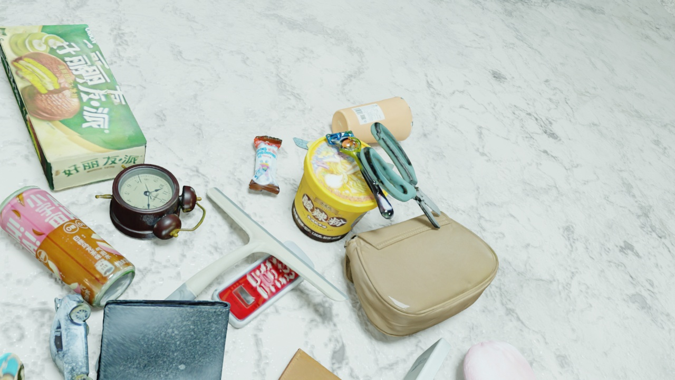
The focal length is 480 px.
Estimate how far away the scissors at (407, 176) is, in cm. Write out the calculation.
Edges: (370, 126), (439, 228)
True span across the view ≈ 16.6 cm
Apparent span = √((439 − 370)² + (228 − 126)²) = 123 px
Depth = focal length × true span ÷ apparent span = 480 × 16.6 ÷ 123 = 64.8 cm
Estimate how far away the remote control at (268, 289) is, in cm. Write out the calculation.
Edges: (228, 322), (310, 259)
True span across the view ≈ 12.8 cm
Apparent span = √((310 − 228)² + (322 − 259)²) = 103 px
Depth = focal length × true span ÷ apparent span = 480 × 12.8 ÷ 103 = 59.7 cm
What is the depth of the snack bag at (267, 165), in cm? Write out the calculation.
Edges: (269, 136), (263, 190)
True span across the view ≈ 8.0 cm
Apparent span = √((269 − 263)² + (190 − 136)²) = 54 px
Depth = focal length × true span ÷ apparent span = 480 × 8.0 ÷ 54 = 71.1 cm
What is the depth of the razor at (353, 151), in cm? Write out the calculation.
Edges: (328, 133), (391, 218)
True span across the view ≈ 13.4 cm
Apparent span = √((391 − 328)² + (218 − 133)²) = 106 px
Depth = focal length × true span ÷ apparent span = 480 × 13.4 ÷ 106 = 60.7 cm
